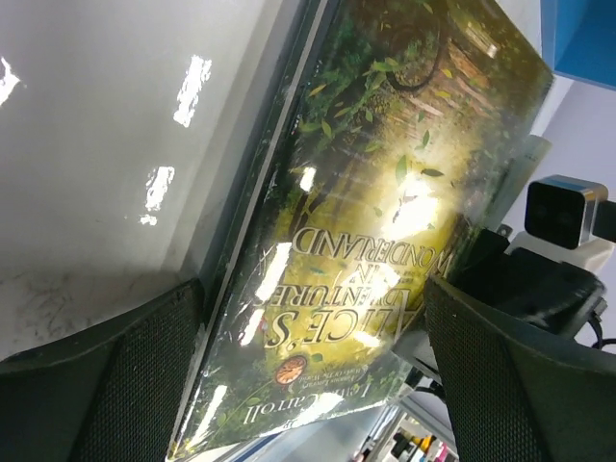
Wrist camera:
Compare the depth of the surface at [71, 38] and the surface at [566, 82]; which is closer to the camera? -> the surface at [71, 38]
Answer this for the image: the surface at [531, 345] closer to the camera than the surface at [595, 96]? Yes or no? -> yes
So how far away from us is the surface at [297, 116] in this picture? -> 117 millimeters
distance from the surface at [71, 38] to the surface at [531, 345]? -> 115 millimeters
What is the direct line distance between the surface at [297, 116] and the surface at [346, 241]? -> 60 millimeters
How long would a straight line from the surface at [595, 96] to the surface at [186, 398] be? -> 860 millimeters
What depth does the camera see the surface at [346, 241] at? -> 158 millimeters
Would the surface at [186, 398] be more than 90 millimeters from the camera in this shot? Yes or no? -> yes
